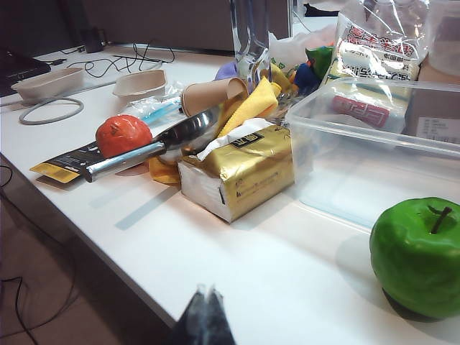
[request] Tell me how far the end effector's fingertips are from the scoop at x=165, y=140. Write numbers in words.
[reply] Three hundred twenty millimetres
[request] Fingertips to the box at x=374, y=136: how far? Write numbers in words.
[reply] Two hundred nine millimetres
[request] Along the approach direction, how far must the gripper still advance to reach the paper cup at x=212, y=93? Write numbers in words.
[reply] Four hundred forty-nine millimetres
